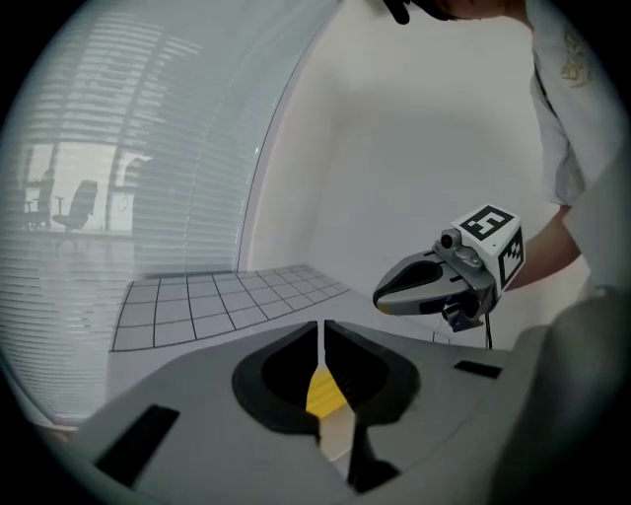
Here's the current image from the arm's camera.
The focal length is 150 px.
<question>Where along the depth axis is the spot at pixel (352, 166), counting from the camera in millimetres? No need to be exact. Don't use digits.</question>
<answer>Five hundred seventeen millimetres</answer>
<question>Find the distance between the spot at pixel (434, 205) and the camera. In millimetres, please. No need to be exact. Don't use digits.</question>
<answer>Three hundred fifty-two millimetres</answer>
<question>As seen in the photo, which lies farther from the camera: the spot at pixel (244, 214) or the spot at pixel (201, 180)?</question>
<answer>The spot at pixel (244, 214)</answer>
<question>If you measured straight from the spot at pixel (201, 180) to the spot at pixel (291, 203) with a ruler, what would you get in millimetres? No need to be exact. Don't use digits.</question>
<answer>Two hundred eighty-three millimetres</answer>
